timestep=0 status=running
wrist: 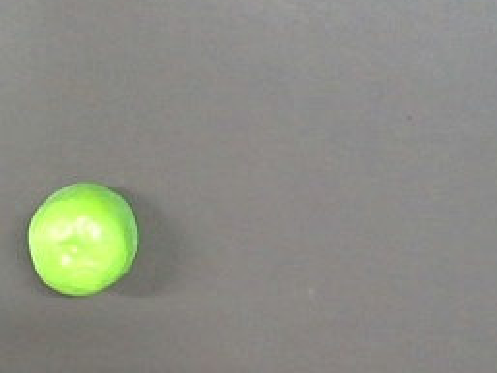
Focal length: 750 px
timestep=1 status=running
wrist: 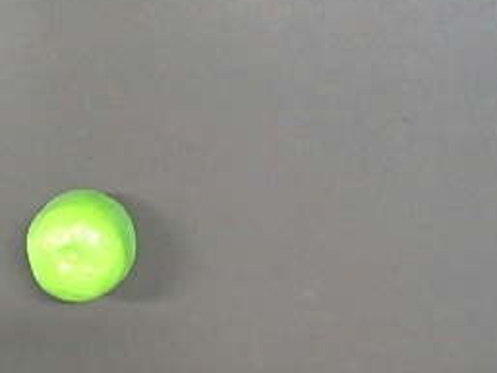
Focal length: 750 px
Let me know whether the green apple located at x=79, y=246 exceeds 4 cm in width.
yes
